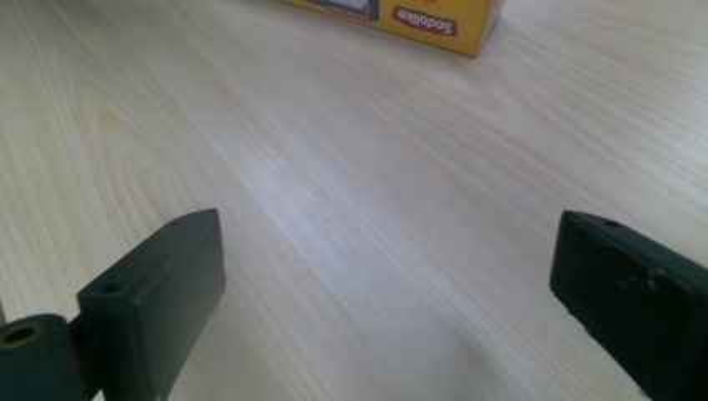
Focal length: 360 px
### At what distance from the camera does the spot at column 470, row 243 appear?
A: 677 mm
B: 154 mm
C: 1419 mm
D: 323 mm
B: 154 mm

### Which is further off, the spot at column 536, row 77 or the spot at column 121, row 44?
A: the spot at column 121, row 44
B: the spot at column 536, row 77
A: the spot at column 121, row 44

### which one closer to camera, the spot at column 451, row 69 or the spot at column 596, row 131?
A: the spot at column 451, row 69
B: the spot at column 596, row 131
B: the spot at column 596, row 131

### Is the spot at column 259, row 304 at less than 86 mm from the camera?
A: No
B: Yes
A: No

### How far away does the spot at column 470, row 24 sit from the point where this was shot?
A: 20 mm
B: 92 mm
C: 201 mm
D: 42 mm
C: 201 mm

### What's the length of the vector from the spot at column 259, row 304 to the spot at column 451, row 69?
A: 164 mm
B: 93 mm
C: 510 mm
D: 289 mm
A: 164 mm

### How far from the spot at column 470, row 24 is the spot at column 121, row 44?
A: 222 mm
B: 104 mm
C: 23 mm
D: 48 mm
A: 222 mm

